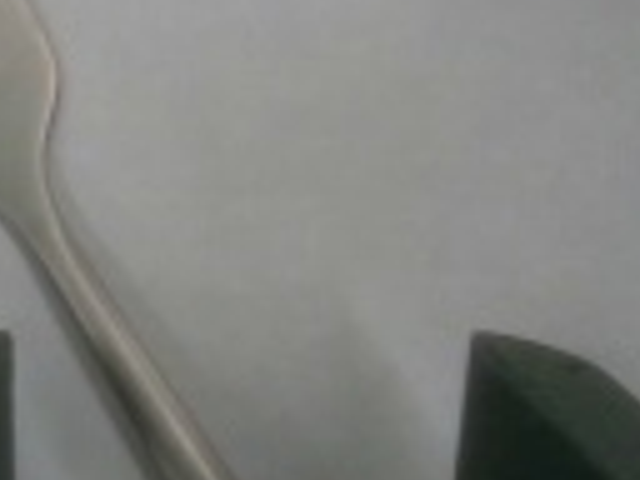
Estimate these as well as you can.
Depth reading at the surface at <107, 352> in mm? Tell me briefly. The surface at <107, 352> lies at roughly 122 millimeters from the camera.
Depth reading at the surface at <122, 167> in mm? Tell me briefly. The surface at <122, 167> lies at roughly 124 millimeters from the camera.
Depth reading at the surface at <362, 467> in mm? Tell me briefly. The surface at <362, 467> lies at roughly 125 millimeters from the camera.
